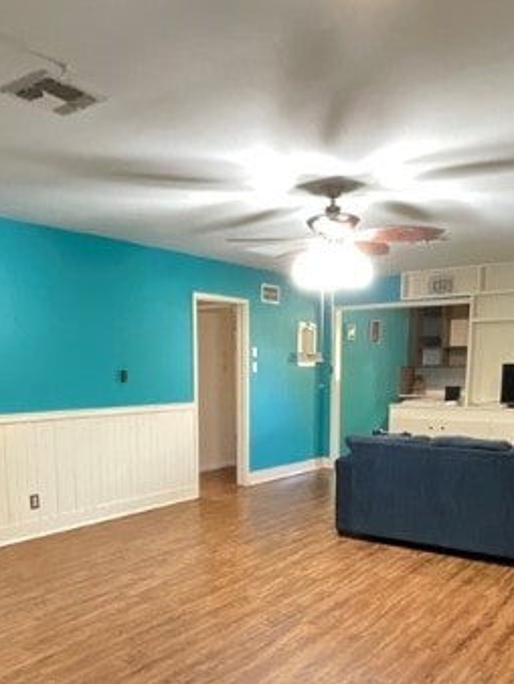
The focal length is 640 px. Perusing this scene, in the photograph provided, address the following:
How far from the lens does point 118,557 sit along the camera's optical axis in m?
4.36

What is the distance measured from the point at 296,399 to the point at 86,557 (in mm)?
4059

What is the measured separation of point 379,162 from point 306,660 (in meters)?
2.58

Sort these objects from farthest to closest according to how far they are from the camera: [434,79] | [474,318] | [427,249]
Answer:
1. [474,318]
2. [427,249]
3. [434,79]

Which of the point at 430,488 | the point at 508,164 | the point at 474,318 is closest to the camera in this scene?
the point at 508,164

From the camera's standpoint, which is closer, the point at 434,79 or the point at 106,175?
the point at 434,79

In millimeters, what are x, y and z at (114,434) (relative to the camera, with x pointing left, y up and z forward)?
(1280, -875, 5686)

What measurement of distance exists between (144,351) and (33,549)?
2.15 metres

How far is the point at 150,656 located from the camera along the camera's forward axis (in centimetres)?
279

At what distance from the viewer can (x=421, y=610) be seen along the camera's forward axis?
11.0 feet

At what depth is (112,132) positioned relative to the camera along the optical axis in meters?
3.22

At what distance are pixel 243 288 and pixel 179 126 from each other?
163 inches

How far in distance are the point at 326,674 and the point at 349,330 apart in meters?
6.19

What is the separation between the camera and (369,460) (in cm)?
465

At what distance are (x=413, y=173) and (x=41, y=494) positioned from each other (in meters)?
3.60

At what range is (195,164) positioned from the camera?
12.0 ft

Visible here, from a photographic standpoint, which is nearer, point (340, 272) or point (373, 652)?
point (373, 652)

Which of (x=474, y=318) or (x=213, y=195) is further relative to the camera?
(x=474, y=318)

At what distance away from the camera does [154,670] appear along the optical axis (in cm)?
265

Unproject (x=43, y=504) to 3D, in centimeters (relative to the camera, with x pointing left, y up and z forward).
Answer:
(174, -136, 505)

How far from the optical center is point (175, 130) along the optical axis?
3175 millimetres

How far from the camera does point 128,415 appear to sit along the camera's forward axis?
5.82 m

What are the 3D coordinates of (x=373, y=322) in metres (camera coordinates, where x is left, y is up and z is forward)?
(-1.51, 0.14, 8.54)
